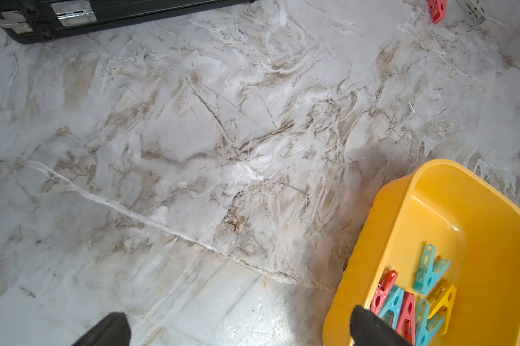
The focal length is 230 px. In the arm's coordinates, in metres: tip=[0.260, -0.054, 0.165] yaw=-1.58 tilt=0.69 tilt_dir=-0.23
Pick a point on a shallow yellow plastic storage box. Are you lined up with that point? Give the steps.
Shallow yellow plastic storage box: pixel (439, 206)
Where the gripper would land if it went straight down: (214, 272)
Gap right in the image ≈ 0.284 m
Gap up in the image ≈ 0.071 m
Image right, in the arm's axes = (cos(yaw), sin(yaw)) = (cos(-1.58), sin(-1.58)) = (-0.009, -1.000)
Image up, in the arm's axes = (-sin(yaw), cos(yaw)) = (1.000, -0.009)
Move = gap right · image right + gap up · image up = 0.284 · (-0.009, -1.000) + 0.071 · (1.000, -0.009) = (0.068, -0.285) m
New position = tip + move = (0.260, -0.054) + (0.068, -0.285) = (0.328, -0.339) m
Length of the move = √(0.068² + (-0.285)²) = 0.293 m
Lined up (within 0.02 m)? 0.293 ≥ 0.02, so no
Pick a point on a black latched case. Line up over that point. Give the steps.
Black latched case: pixel (42, 7)
Where the gripper would land if it went straight down: (214, 272)
Gap right in the image ≈ -0.162 m
Gap up in the image ≈ 0.222 m
Image right, in the arm's axes = (cos(yaw), sin(yaw)) = (cos(-1.58), sin(-1.58)) = (-0.009, -1.000)
Image up, in the arm's axes = (-sin(yaw), cos(yaw)) = (1.000, -0.009)
Move = gap right · image right + gap up · image up = -0.162 · (-0.009, -1.000) + 0.222 · (1.000, -0.009) = (0.223, 0.160) m
New position = tip + move = (0.260, -0.054) + (0.223, 0.160) = (0.483, 0.106) m
Length of the move = √(0.223² + 0.160²) = 0.274 m
Lined up before moving (within 0.02 m)? 0.274 ≥ 0.02, so no
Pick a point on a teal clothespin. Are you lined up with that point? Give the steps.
Teal clothespin: pixel (429, 272)
Where the gripper would land if it went straight down: (214, 272)
Gap right in the image ≈ 0.255 m
Gap up in the image ≈ -0.005 m
Image right, in the arm's axes = (cos(yaw), sin(yaw)) = (cos(-1.58), sin(-1.58)) = (-0.009, -1.000)
Image up, in the arm's axes = (-sin(yaw), cos(yaw)) = (1.000, -0.009)
Move = gap right · image right + gap up · image up = 0.255 · (-0.009, -1.000) + (-0.005) · (1.000, -0.009) = (-0.007, -0.255) m
New position = tip + move = (0.260, -0.054) + (-0.007, -0.255) = (0.253, -0.309) m
Length of the move = √((-0.007)² + (-0.255)²) = 0.255 m
Lined up (within 0.02 m)? 0.255 ≥ 0.02, so no
